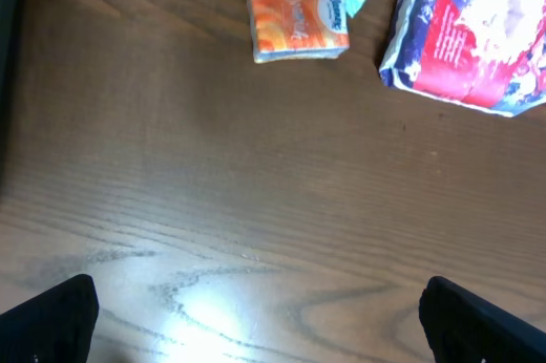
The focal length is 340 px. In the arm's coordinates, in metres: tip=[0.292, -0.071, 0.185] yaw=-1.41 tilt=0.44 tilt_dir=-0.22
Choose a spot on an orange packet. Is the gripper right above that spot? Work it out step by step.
Orange packet: pixel (297, 12)
Spot straight below the gripper: (215, 202)
Gap right in the image ≈ 0.057 m
Gap up in the image ≈ 0.145 m
Image right, in the arm's axes = (cos(yaw), sin(yaw)) = (cos(-1.41), sin(-1.41)) = (0.160, -0.987)
Image up, in the arm's axes = (-sin(yaw), cos(yaw)) = (0.987, 0.160)
Move = gap right × image right + gap up × image up = 0.057 × (0.160, -0.987) + 0.145 × (0.987, 0.160) = (0.152, -0.033) m
Goal = tip + move = (0.292, -0.071) + (0.152, -0.033) = (0.444, -0.104) m
Distance to move = √(0.152² + (-0.033)²) = 0.156 m
Lined up (within 0.02 m)? 0.156 ≥ 0.02, so no
